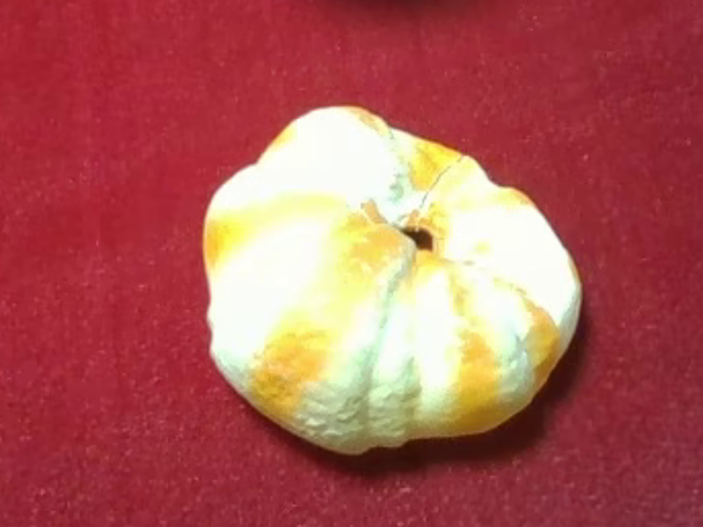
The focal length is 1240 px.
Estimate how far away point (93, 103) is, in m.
0.424
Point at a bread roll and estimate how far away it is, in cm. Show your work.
Pixel: (390, 279)
Endpoints: (214, 195), (537, 389)
Apparent span = √((537 - 214)² + (389 - 195)²) = 377 px
True span ≈ 10.6 cm
Depth = focal length × true span / apparent span = 1240 × 10.6 / 377 = 34.9 cm
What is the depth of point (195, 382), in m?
0.374
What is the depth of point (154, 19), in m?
0.443
